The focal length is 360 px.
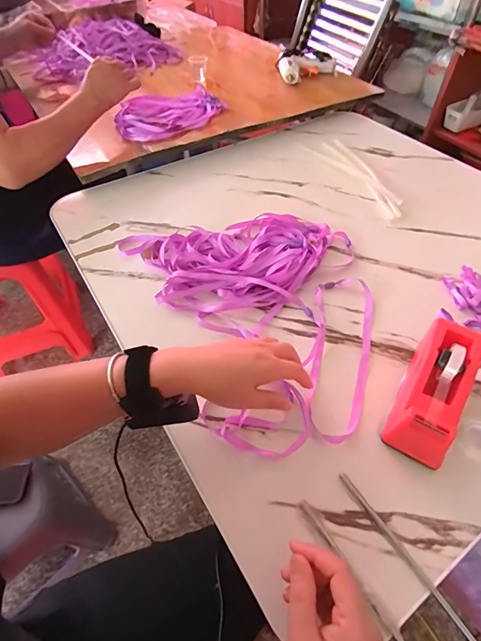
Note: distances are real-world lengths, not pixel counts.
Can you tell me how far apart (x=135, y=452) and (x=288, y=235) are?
847mm

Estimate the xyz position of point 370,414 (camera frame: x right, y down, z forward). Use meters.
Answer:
(0.149, 0.107, 0.418)

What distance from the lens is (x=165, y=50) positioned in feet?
3.81

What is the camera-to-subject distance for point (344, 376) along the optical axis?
0.46 metres

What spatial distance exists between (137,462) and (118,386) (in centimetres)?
88.0

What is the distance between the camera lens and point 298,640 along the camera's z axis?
260 millimetres

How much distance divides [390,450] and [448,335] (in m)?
0.14

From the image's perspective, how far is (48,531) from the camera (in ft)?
2.76

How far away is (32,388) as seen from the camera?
0.33 m

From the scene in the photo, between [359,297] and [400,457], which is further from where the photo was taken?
[359,297]

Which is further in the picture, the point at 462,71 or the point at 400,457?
the point at 462,71

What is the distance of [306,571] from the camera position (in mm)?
278

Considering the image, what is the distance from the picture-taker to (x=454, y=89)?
1456mm

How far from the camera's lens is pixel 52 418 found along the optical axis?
0.34 meters

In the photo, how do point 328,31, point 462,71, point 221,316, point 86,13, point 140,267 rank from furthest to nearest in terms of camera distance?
point 328,31
point 462,71
point 86,13
point 140,267
point 221,316

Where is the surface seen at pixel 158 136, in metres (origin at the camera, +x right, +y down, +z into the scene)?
(-0.179, -0.406, 0.790)

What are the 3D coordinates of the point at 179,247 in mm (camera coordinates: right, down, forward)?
(-100, -122, 599)

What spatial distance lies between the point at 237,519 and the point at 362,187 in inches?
24.56

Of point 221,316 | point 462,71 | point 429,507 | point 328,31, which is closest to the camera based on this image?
point 429,507

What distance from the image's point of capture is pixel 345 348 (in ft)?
1.57

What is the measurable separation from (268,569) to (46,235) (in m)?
0.91

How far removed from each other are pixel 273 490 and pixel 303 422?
0.264 ft

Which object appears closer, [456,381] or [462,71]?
[456,381]
